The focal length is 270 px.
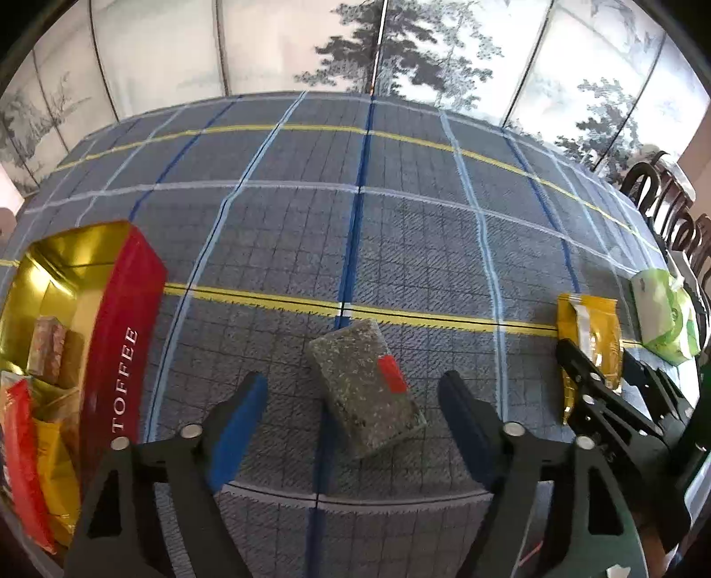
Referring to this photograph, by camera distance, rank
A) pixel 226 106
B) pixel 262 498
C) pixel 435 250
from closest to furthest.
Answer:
pixel 262 498 < pixel 435 250 < pixel 226 106

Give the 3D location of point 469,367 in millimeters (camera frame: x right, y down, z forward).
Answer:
(69, 39, 152)

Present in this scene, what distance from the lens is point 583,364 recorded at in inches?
5.07

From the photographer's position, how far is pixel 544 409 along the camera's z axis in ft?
0.463

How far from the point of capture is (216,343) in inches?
5.66

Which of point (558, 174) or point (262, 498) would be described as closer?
point (262, 498)

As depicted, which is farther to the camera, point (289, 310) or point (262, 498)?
point (289, 310)

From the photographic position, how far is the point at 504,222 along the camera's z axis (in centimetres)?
21.7

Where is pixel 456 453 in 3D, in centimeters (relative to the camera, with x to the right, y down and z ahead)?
(5.7, 8.4, 12.8)

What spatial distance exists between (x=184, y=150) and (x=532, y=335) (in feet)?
1.260

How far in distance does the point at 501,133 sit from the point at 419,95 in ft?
1.659

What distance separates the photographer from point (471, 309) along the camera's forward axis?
17.0 cm

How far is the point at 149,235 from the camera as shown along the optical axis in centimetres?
17.6

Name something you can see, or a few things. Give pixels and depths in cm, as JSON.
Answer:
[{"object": "open red TOFFEE box", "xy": [119, 338], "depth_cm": 10.7}, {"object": "grey speckled snack bar", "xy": [365, 391], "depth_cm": 11.5}, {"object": "checked cloth", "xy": [399, 222], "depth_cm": 19.9}]

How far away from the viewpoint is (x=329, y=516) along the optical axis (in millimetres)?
107

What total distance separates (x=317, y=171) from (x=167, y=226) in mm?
138

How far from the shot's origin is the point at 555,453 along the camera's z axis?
2.23 inches

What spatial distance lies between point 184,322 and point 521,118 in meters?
1.115
